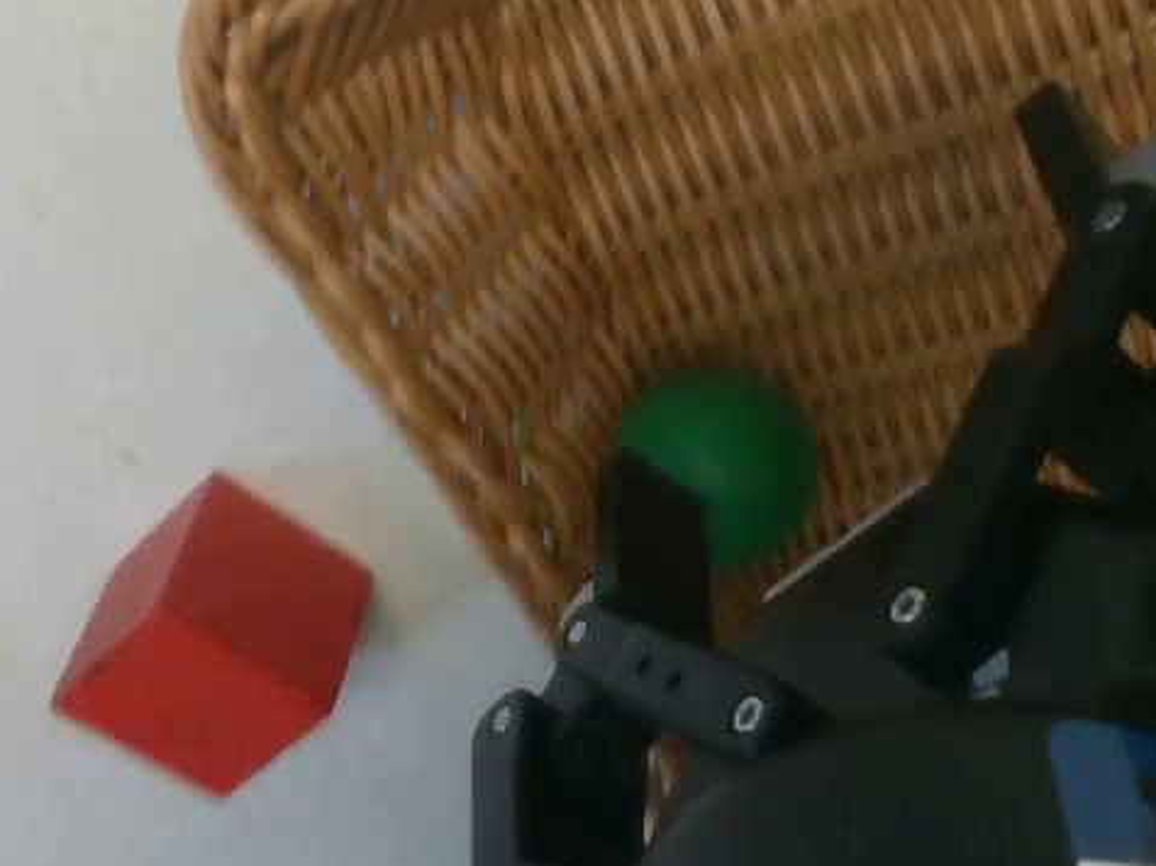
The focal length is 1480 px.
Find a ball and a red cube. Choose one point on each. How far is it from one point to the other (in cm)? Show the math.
Ball: pixel (725, 457), depth: about 28.9 cm
Red cube: pixel (210, 633), depth: about 33.8 cm
Gap in the image plane: about 12.1 cm
Depth gap = 33.8 - 28.9 = 4.9 cm
Total distance = sqrt(gap in the image plane^2 + depth gap^2) = sqrt(12.1^2 + 4.9^2) = 13.1 cm
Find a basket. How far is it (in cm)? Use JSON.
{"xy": [491, 220], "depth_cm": 28.8}
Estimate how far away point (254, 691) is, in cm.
34.6
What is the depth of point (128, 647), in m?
0.337
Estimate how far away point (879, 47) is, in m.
0.273
